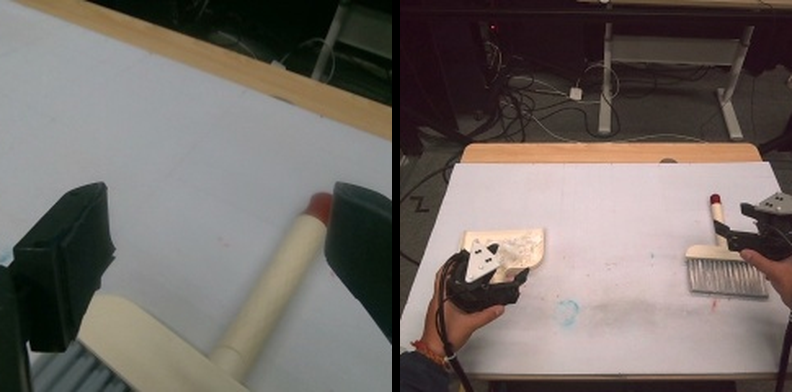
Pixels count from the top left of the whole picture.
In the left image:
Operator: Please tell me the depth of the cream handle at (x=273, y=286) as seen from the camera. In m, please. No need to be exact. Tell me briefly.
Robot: About 0.21 metres.
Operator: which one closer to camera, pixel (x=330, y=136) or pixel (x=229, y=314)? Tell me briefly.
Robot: That's pixel (x=229, y=314).
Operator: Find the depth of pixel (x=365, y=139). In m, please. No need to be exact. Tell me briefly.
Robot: Pixel (x=365, y=139) sits about 0.33 metres away.
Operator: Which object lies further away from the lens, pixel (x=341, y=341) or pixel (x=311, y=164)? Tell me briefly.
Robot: Pixel (x=311, y=164) is further.
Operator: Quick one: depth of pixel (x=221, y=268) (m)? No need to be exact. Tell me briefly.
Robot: I'd estimate 0.23 metres.
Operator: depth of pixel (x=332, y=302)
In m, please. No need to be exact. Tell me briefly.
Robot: About 0.22 metres from the camera.
